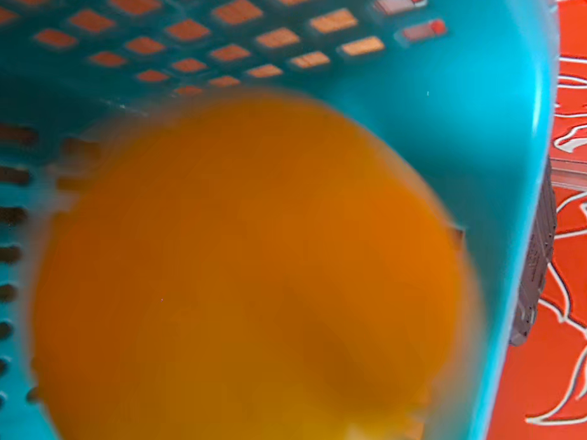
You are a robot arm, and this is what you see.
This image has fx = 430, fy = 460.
What's the z-distance of point (16, 143) from the camera? 11.6 cm
Estimate the depth separation of point (549, 246) relative to point (476, 40). 30.8 cm
So how far away from us is point (518, 434) in this picture? 59.8 cm
Tell me if point (575, 4) is farther away than point (75, 39). yes
is point (18, 283) further away than 6 cm from cam yes
